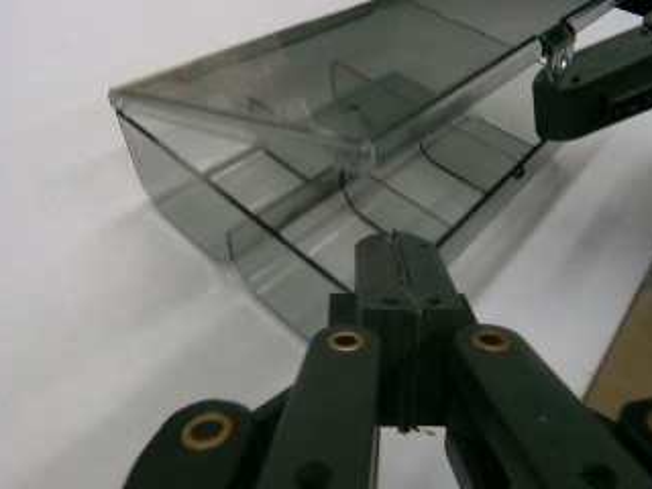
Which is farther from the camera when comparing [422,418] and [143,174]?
[143,174]

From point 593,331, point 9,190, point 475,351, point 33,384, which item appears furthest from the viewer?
point 9,190

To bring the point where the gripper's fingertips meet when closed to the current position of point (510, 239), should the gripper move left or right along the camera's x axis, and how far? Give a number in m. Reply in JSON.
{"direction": "right", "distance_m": 0.069}

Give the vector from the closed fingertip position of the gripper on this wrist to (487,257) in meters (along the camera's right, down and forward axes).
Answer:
(0.056, -0.002, 0.076)

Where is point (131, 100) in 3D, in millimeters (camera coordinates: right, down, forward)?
(-72, -53, 166)

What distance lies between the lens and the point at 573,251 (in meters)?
0.195

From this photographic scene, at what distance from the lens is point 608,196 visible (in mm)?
222

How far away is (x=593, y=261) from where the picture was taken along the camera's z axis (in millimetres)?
192

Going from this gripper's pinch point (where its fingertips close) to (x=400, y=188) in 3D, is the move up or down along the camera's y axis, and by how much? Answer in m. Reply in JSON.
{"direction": "up", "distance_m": 0.035}

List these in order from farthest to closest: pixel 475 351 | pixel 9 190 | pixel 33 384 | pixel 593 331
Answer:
1. pixel 9 190
2. pixel 593 331
3. pixel 33 384
4. pixel 475 351

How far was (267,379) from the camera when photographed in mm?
147

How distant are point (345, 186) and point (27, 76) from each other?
190 mm

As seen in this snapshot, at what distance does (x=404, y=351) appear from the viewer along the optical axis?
0.245ft

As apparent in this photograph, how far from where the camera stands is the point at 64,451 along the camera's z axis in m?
0.130

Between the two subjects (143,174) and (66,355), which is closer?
(66,355)

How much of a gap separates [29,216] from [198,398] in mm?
110

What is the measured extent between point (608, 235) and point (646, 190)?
51 millimetres

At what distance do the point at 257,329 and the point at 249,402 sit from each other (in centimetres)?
2.6

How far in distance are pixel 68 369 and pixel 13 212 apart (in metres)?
0.081

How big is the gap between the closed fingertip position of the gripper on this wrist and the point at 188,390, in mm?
77

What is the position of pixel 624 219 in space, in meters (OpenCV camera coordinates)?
(0.149, -0.013, 0.212)

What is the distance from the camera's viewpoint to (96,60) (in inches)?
10.56

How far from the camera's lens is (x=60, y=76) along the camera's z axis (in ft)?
0.831

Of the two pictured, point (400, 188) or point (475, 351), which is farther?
point (400, 188)

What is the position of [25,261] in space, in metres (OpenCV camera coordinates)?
(-0.113, 0.007, 0.171)

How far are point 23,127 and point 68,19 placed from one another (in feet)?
0.392

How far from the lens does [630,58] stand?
132 millimetres
